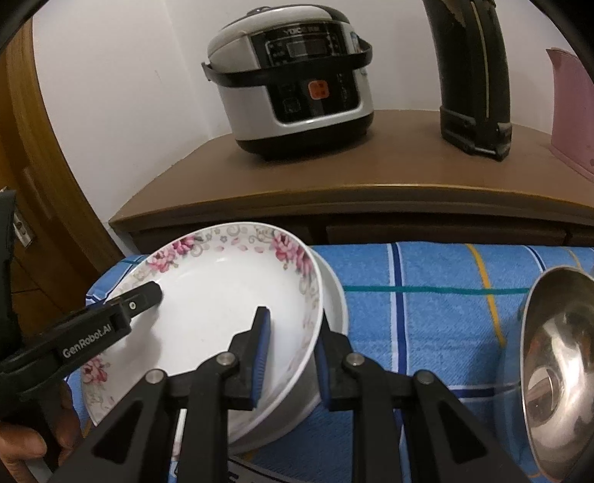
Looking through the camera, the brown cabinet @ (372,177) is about 0.209 m away.
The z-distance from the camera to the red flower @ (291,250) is 0.148 m.
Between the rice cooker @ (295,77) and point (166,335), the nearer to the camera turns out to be point (166,335).
